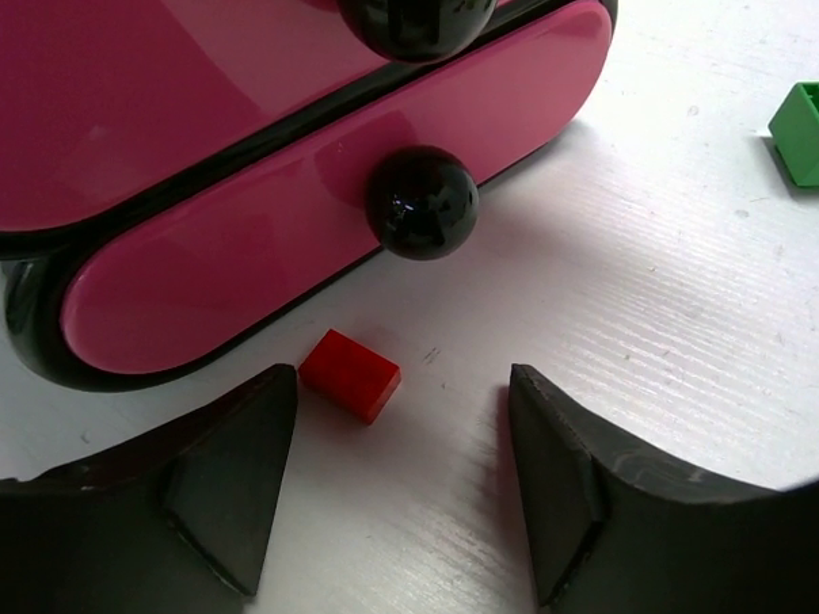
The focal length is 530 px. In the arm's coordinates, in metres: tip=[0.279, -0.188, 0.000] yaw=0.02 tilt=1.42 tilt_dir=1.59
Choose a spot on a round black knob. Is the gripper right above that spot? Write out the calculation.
Round black knob: pixel (423, 197)
Where the gripper would land: (399, 374)
Gap right in the picture ≈ 0.007 m
Gap up in the picture ≈ 0.031 m
Picture right, in the arm's axes = (cos(yaw), sin(yaw)) = (cos(0.02), sin(0.02)) = (1.000, 0.020)
Picture up, in the arm's axes = (-sin(yaw), cos(yaw)) = (-0.020, 1.000)
Move = gap right × picture right + gap up × picture up = 0.007 × (1.000, 0.020) + 0.031 × (-0.020, 1.000) = (0.006, 0.031) m
Goal = tip + move = (0.279, -0.188) + (0.006, 0.031) = (0.285, -0.157) m
Length of the move = √(0.006² + 0.031²) = 0.032 m
Lined up (within 0.02 m)? 0.032 ≥ 0.02, so no
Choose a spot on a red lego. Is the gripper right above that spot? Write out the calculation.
Red lego: pixel (349, 373)
Where the gripper would land: (399, 374)
Gap right in the picture ≈ -0.013 m
Gap up in the picture ≈ -0.002 m
Picture right, in the arm's axes = (cos(yaw), sin(yaw)) = (cos(0.02), sin(0.02)) = (1.000, 0.020)
Picture up, in the arm's axes = (-sin(yaw), cos(yaw)) = (-0.020, 1.000)
Move = gap right × picture right + gap up × picture up = -0.013 × (1.000, 0.020) + (-0.002) × (-0.020, 1.000) = (-0.013, -0.002) m
Goal = tip + move = (0.279, -0.188) + (-0.013, -0.002) = (0.266, -0.190) m
Length of the move = √((-0.013)² + (-0.002)²) = 0.013 m
Lined up (within 0.02 m)? 0.013 < 0.02, so yes
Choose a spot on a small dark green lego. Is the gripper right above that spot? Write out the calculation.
Small dark green lego: pixel (815, 129)
Where the gripper would land: (399, 374)
Gap right in the picture ≈ 0.138 m
Gap up in the picture ≈ 0.081 m
Picture right, in the arm's axes = (cos(yaw), sin(yaw)) = (cos(0.02), sin(0.02)) = (1.000, 0.020)
Picture up, in the arm's axes = (-sin(yaw), cos(yaw)) = (-0.020, 1.000)
Move = gap right × picture right + gap up × picture up = 0.138 × (1.000, 0.020) + 0.081 × (-0.020, 1.000) = (0.136, 0.084) m
Goal = tip + move = (0.279, -0.188) + (0.136, 0.084) = (0.415, -0.104) m
Length of the move = √(0.136² + 0.084²) = 0.160 m
Lined up (within 0.02 m)? 0.160 ≥ 0.02, so no
